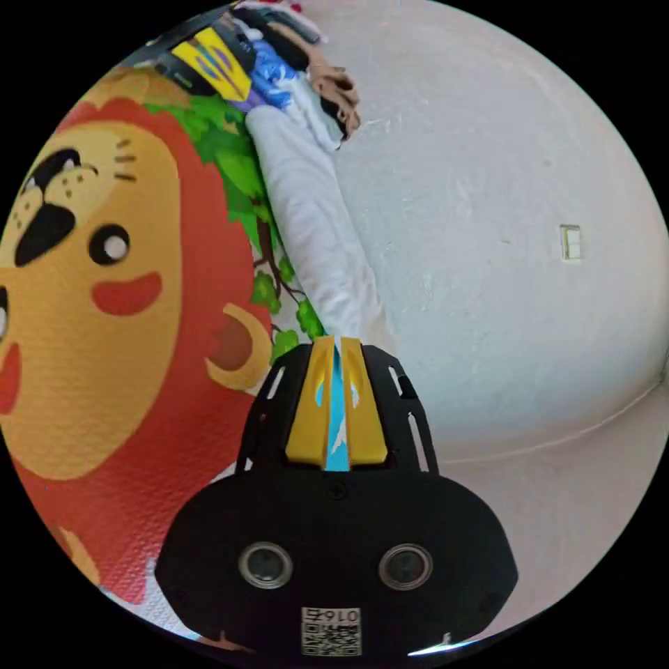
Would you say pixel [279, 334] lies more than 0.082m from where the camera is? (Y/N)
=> Y
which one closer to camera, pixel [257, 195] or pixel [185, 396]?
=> pixel [185, 396]
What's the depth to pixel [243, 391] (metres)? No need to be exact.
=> 0.10m
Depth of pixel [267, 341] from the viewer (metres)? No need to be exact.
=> 0.13m
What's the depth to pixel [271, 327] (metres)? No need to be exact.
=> 0.13m
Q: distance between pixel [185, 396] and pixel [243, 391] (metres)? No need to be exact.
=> 0.03m
